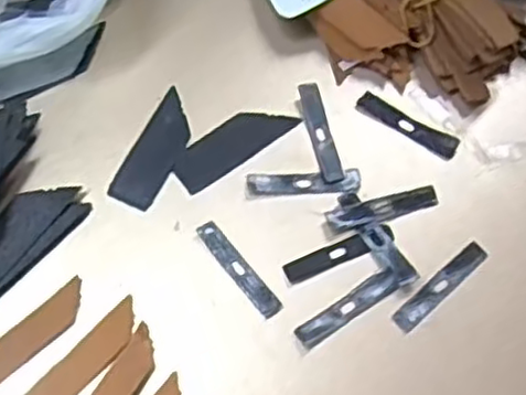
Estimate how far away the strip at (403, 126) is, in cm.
37.1
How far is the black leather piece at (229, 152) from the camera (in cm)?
37.2
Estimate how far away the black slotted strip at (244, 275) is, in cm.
34.8
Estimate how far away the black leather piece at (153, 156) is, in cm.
37.1
